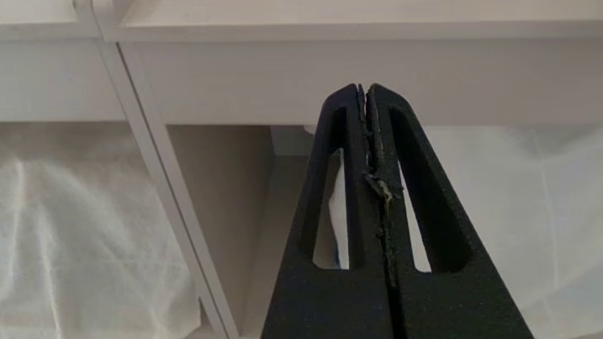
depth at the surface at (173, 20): 392mm
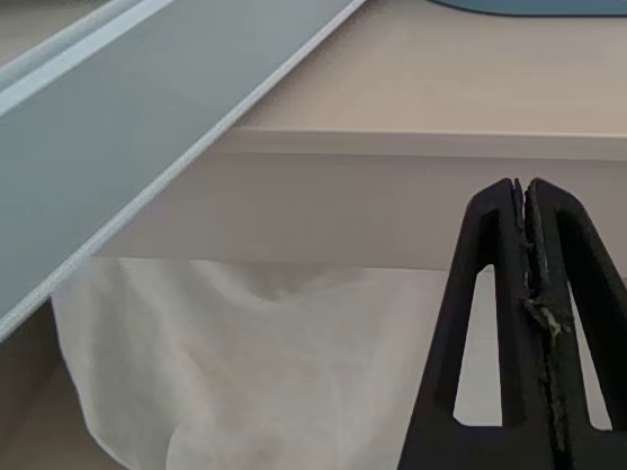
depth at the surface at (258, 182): 400mm
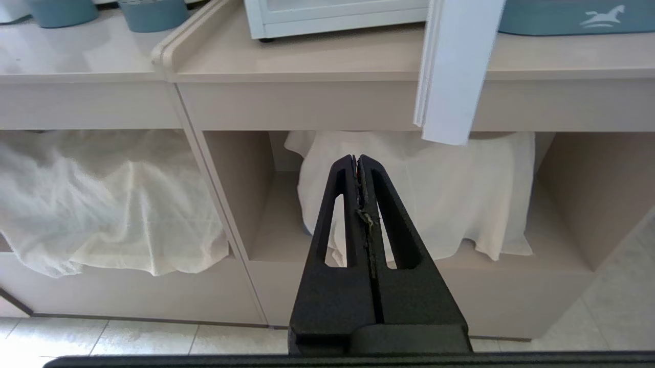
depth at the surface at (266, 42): 557mm
